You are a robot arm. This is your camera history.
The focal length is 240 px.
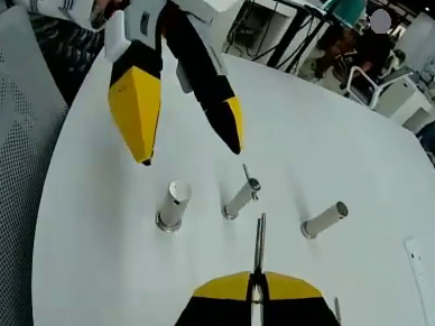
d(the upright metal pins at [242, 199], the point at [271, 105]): 26 cm
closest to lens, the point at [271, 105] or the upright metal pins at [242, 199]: The upright metal pins at [242, 199]
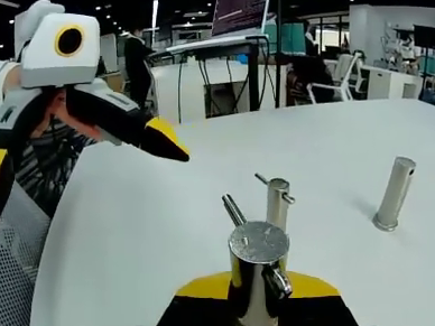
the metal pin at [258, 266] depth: 7 cm
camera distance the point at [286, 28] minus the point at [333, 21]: -321 cm
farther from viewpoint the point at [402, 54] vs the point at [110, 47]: The point at [110, 47]
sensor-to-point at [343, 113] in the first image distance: 53 cm
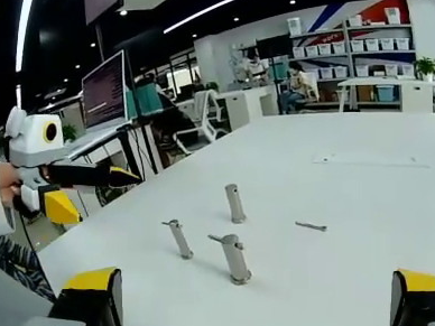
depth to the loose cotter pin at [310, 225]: 32 cm
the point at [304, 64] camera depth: 488 cm
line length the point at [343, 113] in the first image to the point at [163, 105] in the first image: 45 cm
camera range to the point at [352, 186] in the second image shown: 23 cm
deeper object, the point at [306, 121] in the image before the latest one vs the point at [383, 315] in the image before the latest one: The point at [306, 121] in the image before the latest one
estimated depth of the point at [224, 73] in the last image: 596 cm
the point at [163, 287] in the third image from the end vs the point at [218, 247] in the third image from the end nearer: The point at [163, 287] in the third image from the end
